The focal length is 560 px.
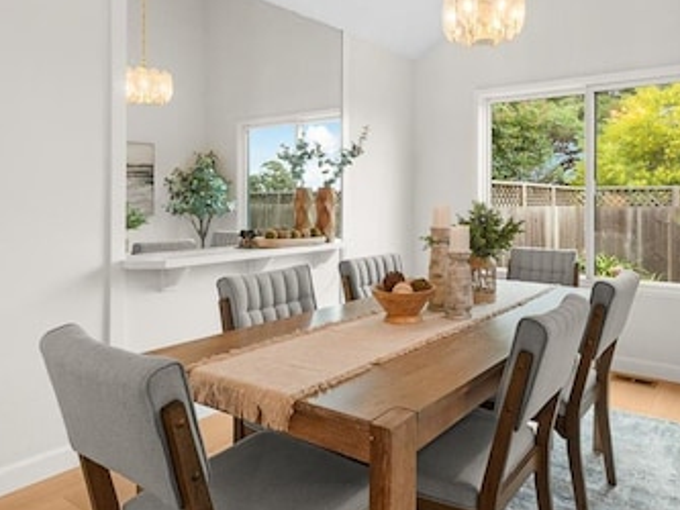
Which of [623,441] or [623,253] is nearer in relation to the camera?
[623,441]

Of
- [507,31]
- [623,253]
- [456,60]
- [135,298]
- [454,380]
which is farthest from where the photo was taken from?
[456,60]

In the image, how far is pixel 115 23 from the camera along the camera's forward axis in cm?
280

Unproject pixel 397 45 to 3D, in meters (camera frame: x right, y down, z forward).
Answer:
(0.47, -1.68, 4.29)

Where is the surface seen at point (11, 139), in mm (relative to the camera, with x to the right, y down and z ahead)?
(-1340, -502, 2578)

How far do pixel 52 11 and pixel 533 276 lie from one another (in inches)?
105

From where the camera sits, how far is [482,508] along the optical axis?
4.83 feet

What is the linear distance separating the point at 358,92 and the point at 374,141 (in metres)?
0.40

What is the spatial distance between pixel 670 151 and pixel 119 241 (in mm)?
3331

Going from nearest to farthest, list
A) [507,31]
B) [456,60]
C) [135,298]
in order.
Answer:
1. [507,31]
2. [135,298]
3. [456,60]

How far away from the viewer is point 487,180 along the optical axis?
431 centimetres

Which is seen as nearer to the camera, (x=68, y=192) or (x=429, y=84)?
(x=68, y=192)

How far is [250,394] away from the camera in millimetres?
1457

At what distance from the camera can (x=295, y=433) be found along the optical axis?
4.59ft

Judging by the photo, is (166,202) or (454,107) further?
(454,107)

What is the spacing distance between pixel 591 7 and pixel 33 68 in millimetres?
3319

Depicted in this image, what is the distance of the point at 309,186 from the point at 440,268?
1.77 meters

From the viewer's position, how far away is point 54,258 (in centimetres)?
274

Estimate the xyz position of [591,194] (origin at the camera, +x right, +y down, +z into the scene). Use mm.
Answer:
(1825, -435, 3758)

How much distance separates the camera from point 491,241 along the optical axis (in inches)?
91.0

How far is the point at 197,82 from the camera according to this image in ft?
10.5

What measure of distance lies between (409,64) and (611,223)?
2118mm

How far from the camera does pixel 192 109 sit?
3190mm
